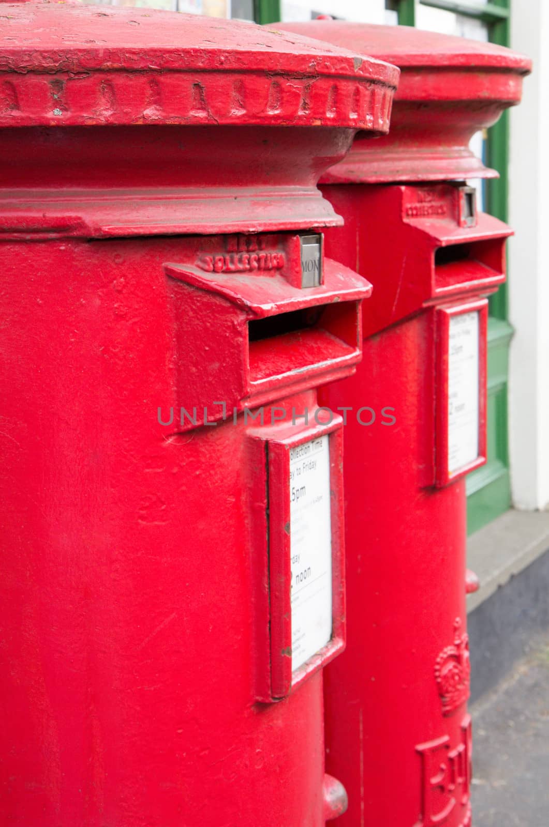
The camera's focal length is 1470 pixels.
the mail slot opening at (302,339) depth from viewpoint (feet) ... 5.4
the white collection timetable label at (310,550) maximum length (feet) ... 0.8
